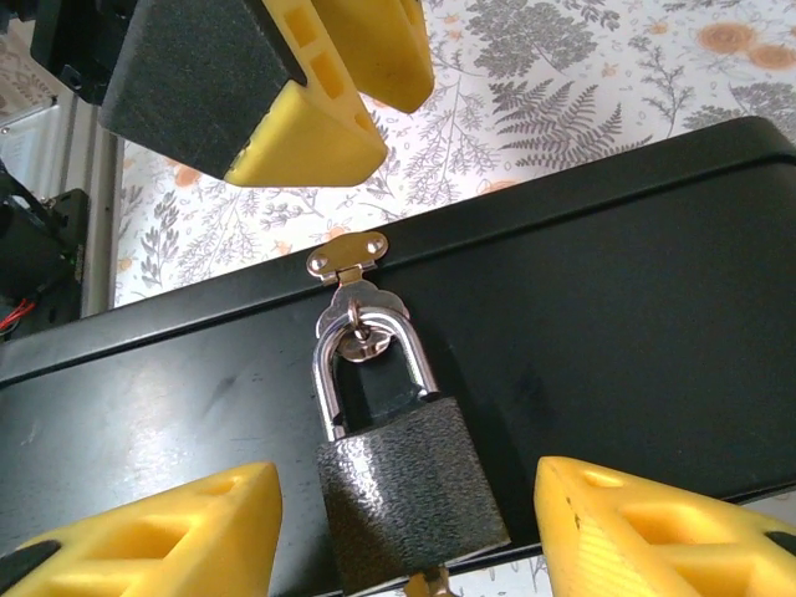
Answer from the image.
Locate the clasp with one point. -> (347,256)
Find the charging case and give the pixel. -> not in this picture
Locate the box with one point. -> (648,273)
